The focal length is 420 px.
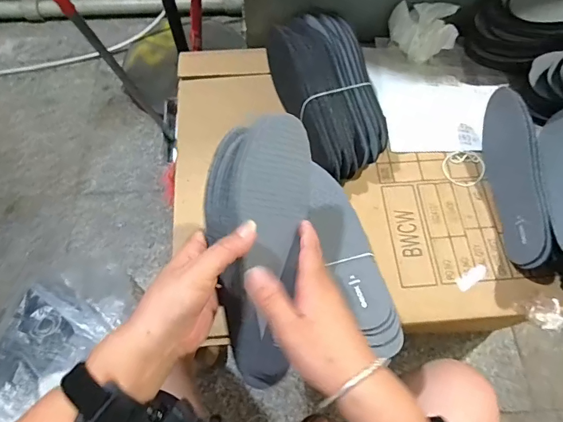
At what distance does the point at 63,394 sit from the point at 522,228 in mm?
495

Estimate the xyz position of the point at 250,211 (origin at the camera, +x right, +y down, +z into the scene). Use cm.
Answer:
(-2.6, 0.1, 36.0)

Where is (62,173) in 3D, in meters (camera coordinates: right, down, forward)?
(-0.632, -0.108, 1.212)

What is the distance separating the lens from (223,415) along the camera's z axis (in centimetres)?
96.9

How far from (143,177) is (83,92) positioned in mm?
381

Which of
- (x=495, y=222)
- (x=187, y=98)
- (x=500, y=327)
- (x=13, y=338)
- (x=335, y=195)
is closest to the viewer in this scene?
(x=335, y=195)

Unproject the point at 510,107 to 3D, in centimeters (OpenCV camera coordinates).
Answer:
(28.4, -12.8, 52.1)

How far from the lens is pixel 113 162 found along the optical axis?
4.064ft

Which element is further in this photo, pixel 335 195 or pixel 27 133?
pixel 27 133

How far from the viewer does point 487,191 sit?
1.816ft

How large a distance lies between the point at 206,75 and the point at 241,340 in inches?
16.91

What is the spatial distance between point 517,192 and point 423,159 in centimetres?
12.1

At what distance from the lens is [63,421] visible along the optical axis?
280mm

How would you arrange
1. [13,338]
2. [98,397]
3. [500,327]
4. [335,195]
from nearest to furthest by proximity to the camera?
[98,397] → [335,195] → [13,338] → [500,327]

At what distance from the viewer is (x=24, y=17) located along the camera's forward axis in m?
1.423

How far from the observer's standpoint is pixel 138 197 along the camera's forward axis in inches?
47.15

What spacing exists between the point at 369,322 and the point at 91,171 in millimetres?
1053

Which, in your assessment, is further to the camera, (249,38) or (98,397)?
(249,38)

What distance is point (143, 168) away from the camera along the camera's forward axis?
1233mm

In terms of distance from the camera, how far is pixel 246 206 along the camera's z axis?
35.7 centimetres

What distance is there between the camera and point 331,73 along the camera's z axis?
535 millimetres

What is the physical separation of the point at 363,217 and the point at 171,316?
1.015 ft

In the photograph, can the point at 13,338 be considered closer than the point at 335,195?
No
